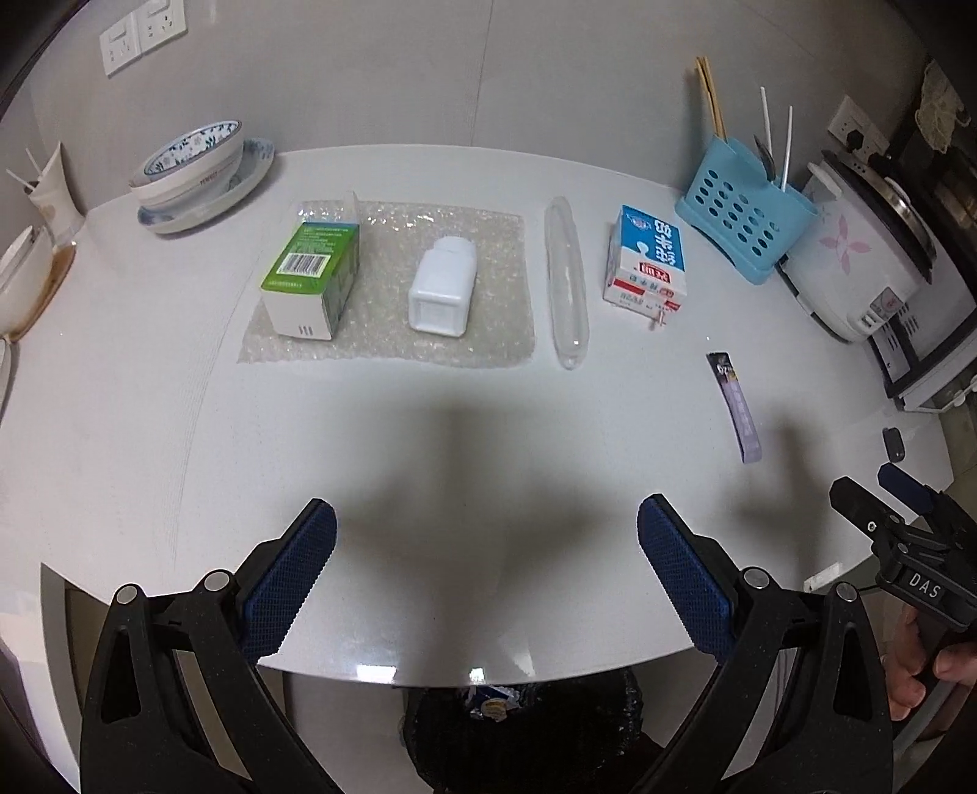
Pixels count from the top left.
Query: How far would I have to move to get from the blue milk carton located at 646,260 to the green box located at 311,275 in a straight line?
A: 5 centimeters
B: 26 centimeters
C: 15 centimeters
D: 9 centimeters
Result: B: 26 centimeters
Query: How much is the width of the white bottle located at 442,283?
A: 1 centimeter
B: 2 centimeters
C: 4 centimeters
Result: C: 4 centimeters
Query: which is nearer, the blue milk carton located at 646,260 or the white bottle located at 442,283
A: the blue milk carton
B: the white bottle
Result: B: the white bottle
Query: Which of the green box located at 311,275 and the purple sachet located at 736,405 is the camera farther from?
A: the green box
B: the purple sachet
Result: B: the purple sachet
